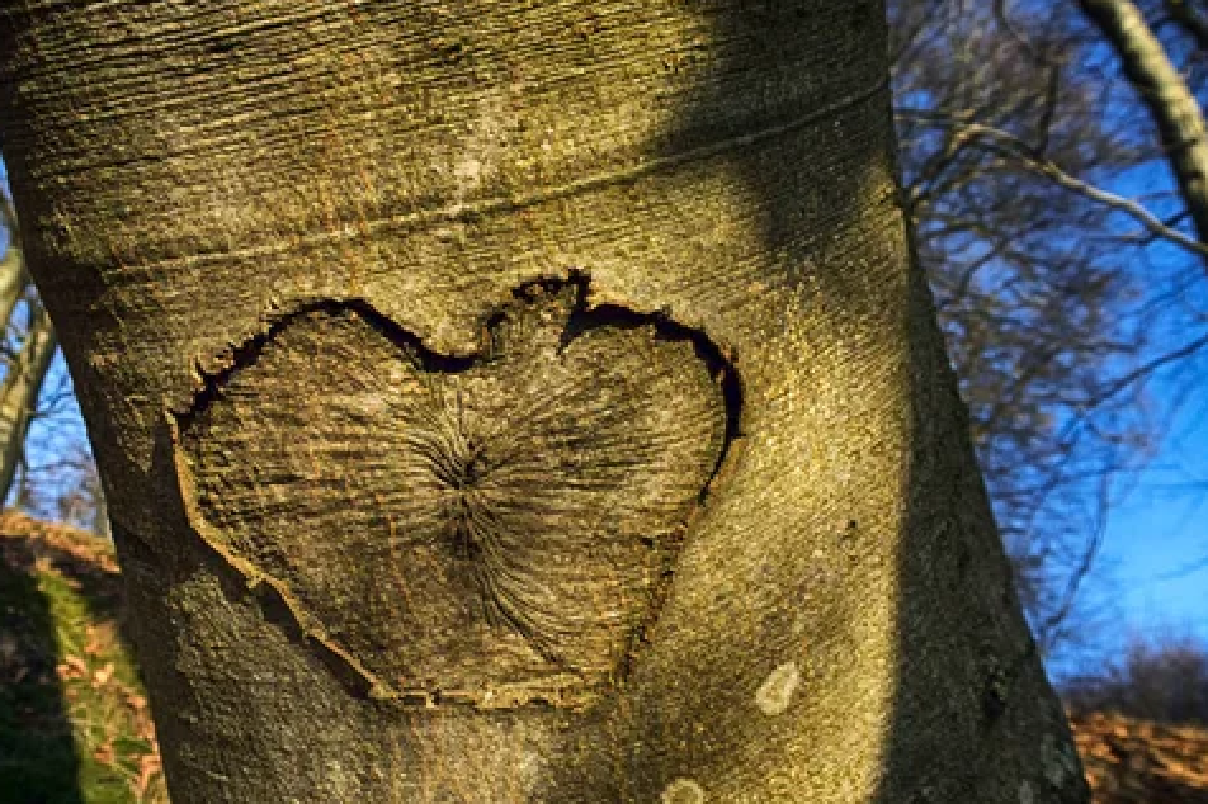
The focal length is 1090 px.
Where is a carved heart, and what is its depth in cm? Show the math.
Position in the image: (463, 490)
Edges: (183, 490), (706, 480)
Size in the image = sqrt((706 - 183)^2 + (490 - 480)^2) = 523 px
Physical size ≈ 25.0 cm
Distance from the camera = focal length * physical size / size in the image = 1090 * 25.0 / 523 = 52.1 cm
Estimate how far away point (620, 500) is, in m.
0.518
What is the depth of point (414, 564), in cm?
52.2
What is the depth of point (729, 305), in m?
0.517
